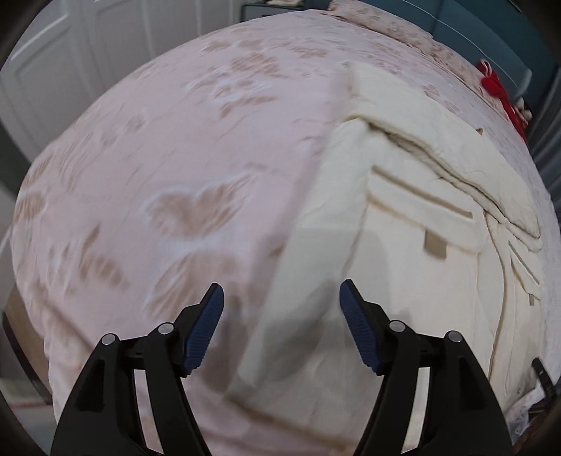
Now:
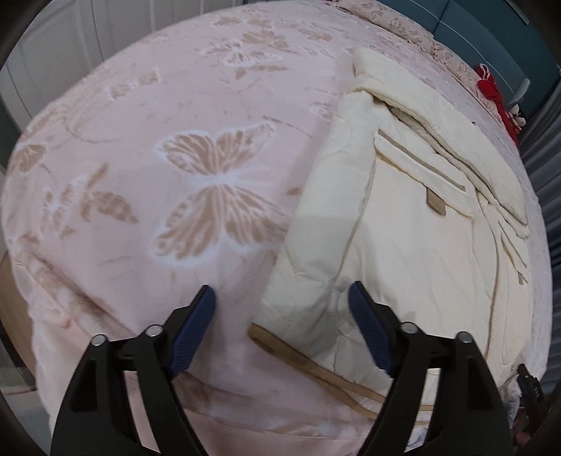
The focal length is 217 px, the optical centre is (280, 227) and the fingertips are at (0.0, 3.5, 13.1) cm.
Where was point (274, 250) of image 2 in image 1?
[255, 317]
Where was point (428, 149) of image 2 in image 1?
[431, 177]
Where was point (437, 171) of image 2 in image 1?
[440, 201]
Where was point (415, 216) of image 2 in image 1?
[410, 268]
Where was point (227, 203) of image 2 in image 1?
[210, 269]
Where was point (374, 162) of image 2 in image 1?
[365, 210]
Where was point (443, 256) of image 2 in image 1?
[438, 308]
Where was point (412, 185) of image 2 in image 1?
[408, 232]
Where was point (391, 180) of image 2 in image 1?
[382, 231]
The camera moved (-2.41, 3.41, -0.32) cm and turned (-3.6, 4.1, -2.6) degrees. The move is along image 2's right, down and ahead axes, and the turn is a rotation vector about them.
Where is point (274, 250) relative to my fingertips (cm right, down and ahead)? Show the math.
Same point in image 1: (255, 317)
Lens distortion: too large to triangulate
Estimated depth ≈ 13.9 cm
Right of the camera = (x - centre x) * depth / focal length = (274 - 280) * 13.9 / 217 = -0.4 cm
Down from the camera = (y - centre y) * depth / focal length = (250 - 227) * 13.9 / 217 = 1.5 cm
From the fingertips = (right, down, depth) - fingertips = (-0.4, 1.5, 13.9) - (0.0, 3.5, 13.1) = (-0.4, -2.0, 0.8) cm
Is that point where the fingertips would close? maybe
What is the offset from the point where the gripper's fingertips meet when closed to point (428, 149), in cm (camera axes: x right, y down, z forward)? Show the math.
Same point in image 1: (431, 177)
Lens distortion: too large to triangulate
Estimated depth ≈ 20.6 cm
Right of the camera ≈ 18.0 cm
Down from the camera ≈ -9.5 cm
From the fingertips = (right, down, depth) - fingertips = (18.0, -9.5, 20.6) - (0.0, 3.5, 13.1) = (18.0, -13.0, 7.5) cm
Is that point where the fingertips would close? no
